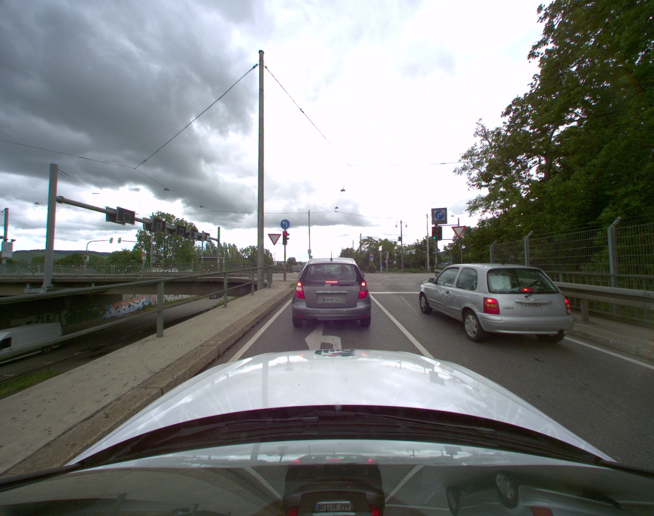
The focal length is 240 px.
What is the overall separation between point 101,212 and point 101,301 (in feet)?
77.7

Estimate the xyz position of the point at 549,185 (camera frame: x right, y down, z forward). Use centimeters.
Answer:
(852, -275, 957)

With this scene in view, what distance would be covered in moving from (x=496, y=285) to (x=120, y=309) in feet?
169

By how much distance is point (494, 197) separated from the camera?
17.4 m

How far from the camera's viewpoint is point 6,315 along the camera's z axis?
82.8ft

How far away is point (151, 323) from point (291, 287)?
3219 centimetres

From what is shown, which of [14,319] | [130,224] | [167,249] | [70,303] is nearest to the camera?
[130,224]

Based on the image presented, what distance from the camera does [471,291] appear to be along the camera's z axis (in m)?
4.58

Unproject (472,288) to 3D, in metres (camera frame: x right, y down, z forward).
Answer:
(2.82, 0.63, 4.89)

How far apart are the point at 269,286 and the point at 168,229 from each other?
24.2 m

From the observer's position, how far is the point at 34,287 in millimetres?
17374

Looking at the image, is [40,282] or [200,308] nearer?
[40,282]

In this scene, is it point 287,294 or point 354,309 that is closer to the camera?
point 354,309

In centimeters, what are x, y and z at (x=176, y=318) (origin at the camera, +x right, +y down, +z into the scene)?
(-2305, 907, 3632)

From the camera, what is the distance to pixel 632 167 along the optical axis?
7793 millimetres

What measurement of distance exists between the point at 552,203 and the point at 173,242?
86425 mm

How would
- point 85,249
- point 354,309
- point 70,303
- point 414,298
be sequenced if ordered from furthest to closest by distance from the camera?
point 85,249 > point 70,303 > point 414,298 > point 354,309

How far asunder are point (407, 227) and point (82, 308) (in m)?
44.2

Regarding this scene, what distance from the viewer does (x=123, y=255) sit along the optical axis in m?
60.1

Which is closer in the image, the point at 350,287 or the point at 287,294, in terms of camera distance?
the point at 350,287

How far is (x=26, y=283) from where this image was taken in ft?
56.6

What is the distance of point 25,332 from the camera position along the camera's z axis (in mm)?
19880

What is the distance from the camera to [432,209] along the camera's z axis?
1543 cm
